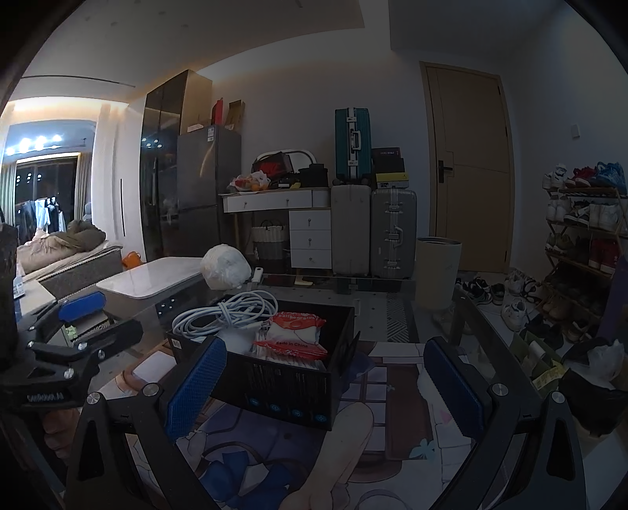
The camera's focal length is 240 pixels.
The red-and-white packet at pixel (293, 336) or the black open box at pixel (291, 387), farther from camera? The red-and-white packet.
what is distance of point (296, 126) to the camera Approximately 203 cm.
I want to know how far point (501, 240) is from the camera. Its depth is about 189 cm.
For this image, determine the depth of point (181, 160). About 183 cm.
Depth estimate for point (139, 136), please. Its depth is about 195 cm.
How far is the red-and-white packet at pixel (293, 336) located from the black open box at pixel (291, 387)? Roughly 5 cm in a straight line.
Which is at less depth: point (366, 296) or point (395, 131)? Closer: point (366, 296)
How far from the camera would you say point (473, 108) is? That's 158 cm.
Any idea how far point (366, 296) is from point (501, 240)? Estimated: 217 cm.
